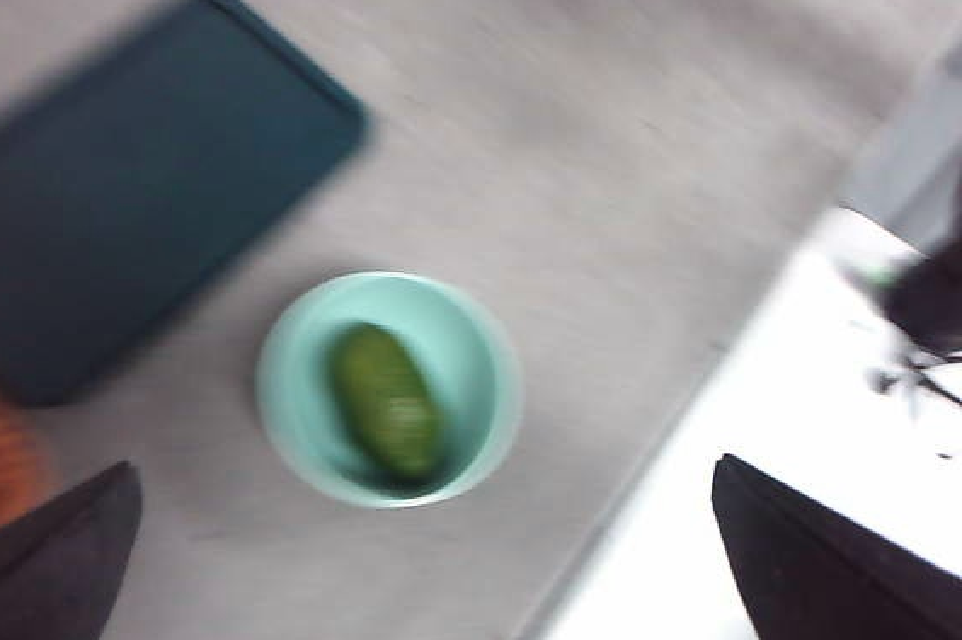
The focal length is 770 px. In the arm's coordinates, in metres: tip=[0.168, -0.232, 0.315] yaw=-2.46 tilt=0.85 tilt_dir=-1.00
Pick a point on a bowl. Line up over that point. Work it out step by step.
Bowl: pixel (477, 397)
Going straight down, the gripper lands at: (363, 629)
Gap right in the image ≈ 0.055 m
Gap up in the image ≈ 0.110 m
Image right, in the arm's axes = (cos(yaw), sin(yaw)) = (cos(-2.46), sin(-2.46)) = (-0.777, -0.630)
Image up, in the arm's axes = (-sin(yaw), cos(yaw)) = (0.630, -0.777)
Move = gap right × image right + gap up × image up = 0.055 × (-0.777, -0.630) + 0.110 × (0.630, -0.777) = (0.027, -0.120) m
Target = tip + move = (0.168, -0.232) + (0.027, -0.120) = (0.195, -0.352) m
Distance to move = √(0.027² + (-0.120)²) = 0.123 m
Lined up before moving (within 0.02 m)? 0.123 ≥ 0.02, so no
